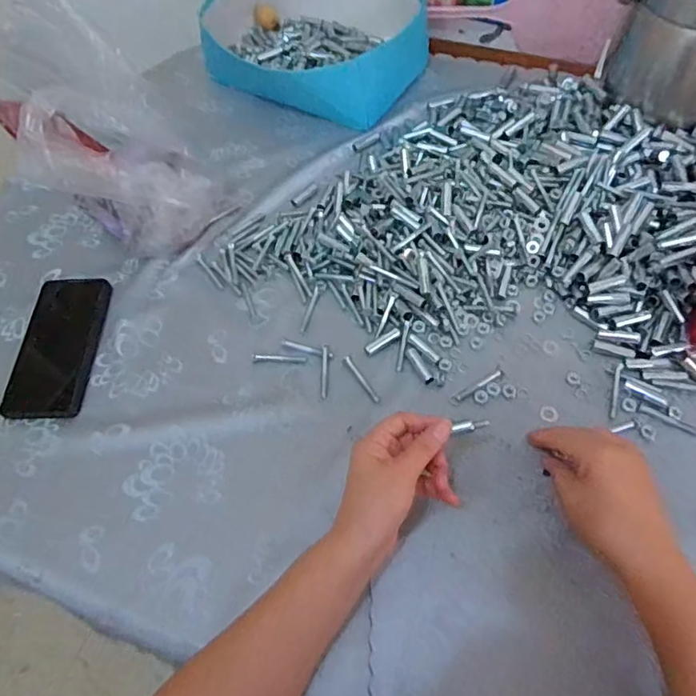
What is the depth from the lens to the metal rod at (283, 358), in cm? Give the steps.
Edges: (251, 358), (307, 359)
Real size parallel to the image plane ≈ 5.6 cm
Size in pixels = √((307 − 251)² + (359 − 358)²) = 56 px
Focal length ≈ 550 px
Distance from the camera = focal length × real size / size in pixels = 550 × 5.6 / 56 = 55.0 cm
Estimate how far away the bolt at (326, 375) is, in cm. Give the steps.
Edges: (326, 345), (324, 399)
Real size parallel to the image plane ≈ 5.3 cm
Size in pixels = √((326 − 324)² + (399 − 345)²) = 54 px
Distance from the camera = focal length × real size / size in pixels = 550 × 5.3 / 54 = 54.0 cm
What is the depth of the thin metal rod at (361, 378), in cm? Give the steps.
Edges: (345, 356), (377, 403)
Real size parallel to the image plane ≈ 5.6 cm
Size in pixels = √((377 − 345)² + (403 − 356)²) = 57 px
Distance from the camera = focal length × real size / size in pixels = 550 × 5.6 / 57 = 54.0 cm
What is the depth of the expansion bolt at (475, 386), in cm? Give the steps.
Edges: (454, 401), (502, 371)
Real size parallel to the image plane ≈ 5.4 cm
Size in pixels = √((502 − 454)² + (401 − 371)²) = 57 px
Distance from the camera = focal length × real size / size in pixels = 550 × 5.4 / 57 = 52.1 cm
